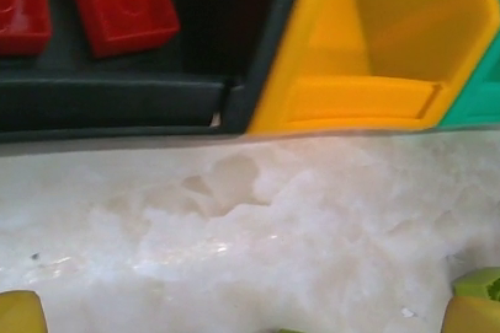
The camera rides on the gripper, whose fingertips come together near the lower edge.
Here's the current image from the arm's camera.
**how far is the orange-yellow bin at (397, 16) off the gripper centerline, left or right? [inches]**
It comes to 3.4 inches right.

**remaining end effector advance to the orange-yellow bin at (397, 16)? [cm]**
The orange-yellow bin at (397, 16): 20.5 centimetres.

